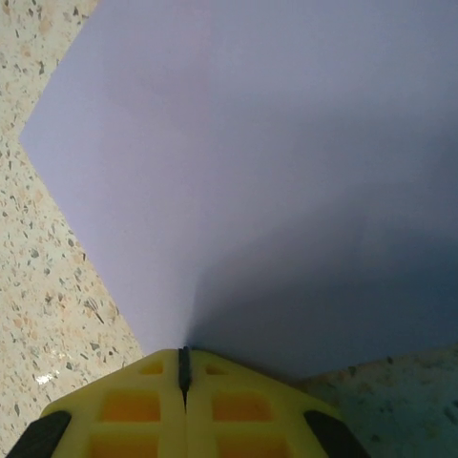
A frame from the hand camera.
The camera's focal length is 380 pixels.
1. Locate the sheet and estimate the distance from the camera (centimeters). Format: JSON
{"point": [276, 172], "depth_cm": 7}
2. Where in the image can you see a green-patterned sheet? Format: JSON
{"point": null}
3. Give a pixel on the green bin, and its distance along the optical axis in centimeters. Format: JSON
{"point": null, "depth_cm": null}
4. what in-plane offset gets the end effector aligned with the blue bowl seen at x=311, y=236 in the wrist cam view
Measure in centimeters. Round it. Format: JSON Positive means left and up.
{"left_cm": null, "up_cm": null}
